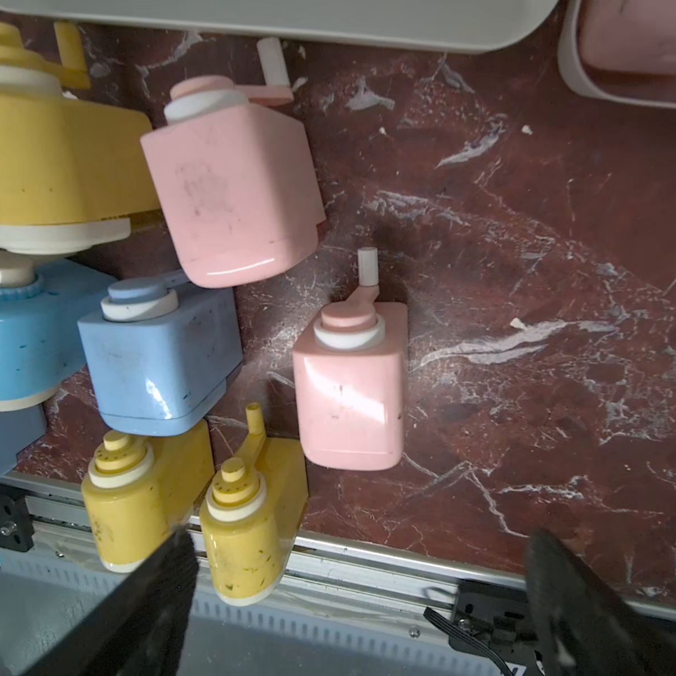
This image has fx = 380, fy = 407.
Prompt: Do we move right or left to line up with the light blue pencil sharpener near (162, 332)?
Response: Left

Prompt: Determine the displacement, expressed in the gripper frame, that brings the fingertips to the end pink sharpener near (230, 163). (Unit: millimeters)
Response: 52 millimetres left, 77 millimetres up, 100 millimetres forward

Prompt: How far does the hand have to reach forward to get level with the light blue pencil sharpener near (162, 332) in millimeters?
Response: 104 millimetres

